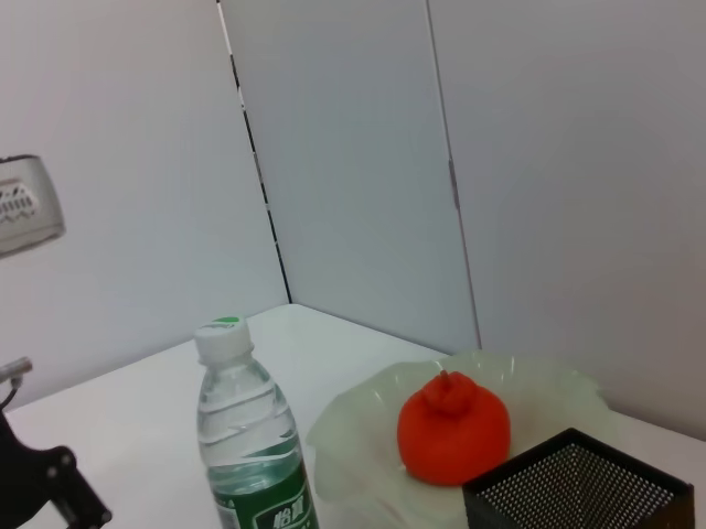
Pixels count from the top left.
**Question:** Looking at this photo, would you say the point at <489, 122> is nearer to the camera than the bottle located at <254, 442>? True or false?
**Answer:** false

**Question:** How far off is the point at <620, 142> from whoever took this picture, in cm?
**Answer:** 48.4 centimeters

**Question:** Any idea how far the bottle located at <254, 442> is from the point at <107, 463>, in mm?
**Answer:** 317 millimeters

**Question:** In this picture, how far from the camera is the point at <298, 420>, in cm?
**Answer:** 65.4 centimeters

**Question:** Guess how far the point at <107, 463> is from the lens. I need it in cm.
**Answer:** 64.7 centimeters

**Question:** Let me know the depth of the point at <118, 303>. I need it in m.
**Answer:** 0.897 meters

